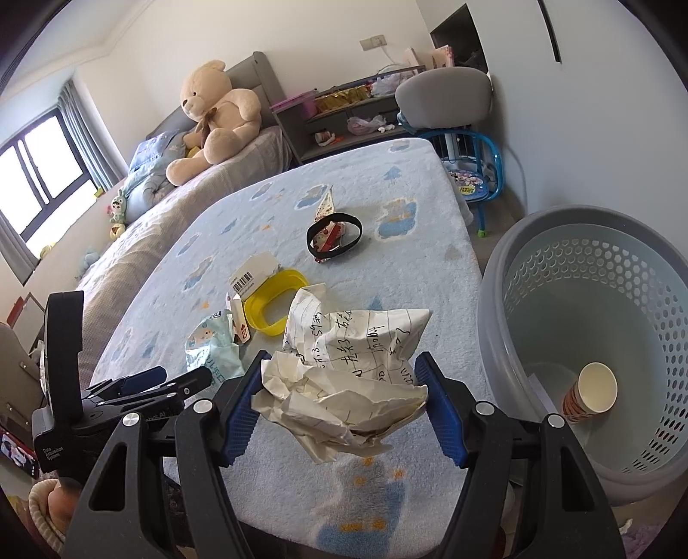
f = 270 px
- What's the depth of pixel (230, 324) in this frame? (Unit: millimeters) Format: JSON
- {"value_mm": 252}
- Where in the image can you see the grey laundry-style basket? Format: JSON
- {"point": [559, 215]}
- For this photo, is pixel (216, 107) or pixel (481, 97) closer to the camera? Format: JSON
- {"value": "pixel (481, 97)"}
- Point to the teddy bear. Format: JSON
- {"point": [215, 116]}
